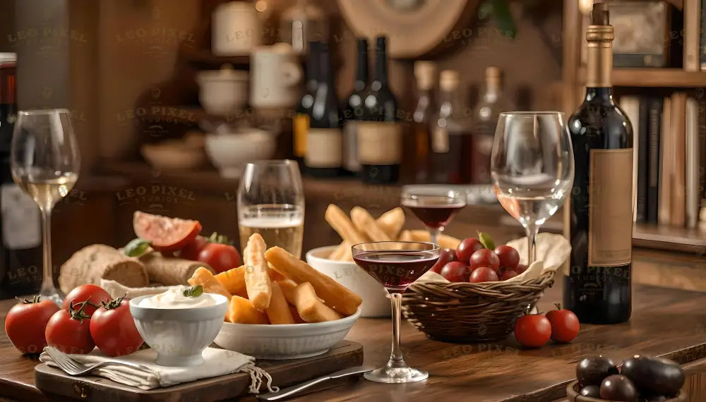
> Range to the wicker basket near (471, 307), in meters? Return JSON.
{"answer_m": 1.54}
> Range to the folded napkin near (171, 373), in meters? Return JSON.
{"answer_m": 1.36}
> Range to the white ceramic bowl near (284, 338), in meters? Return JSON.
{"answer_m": 1.44}
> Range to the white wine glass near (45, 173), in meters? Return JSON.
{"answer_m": 1.70}
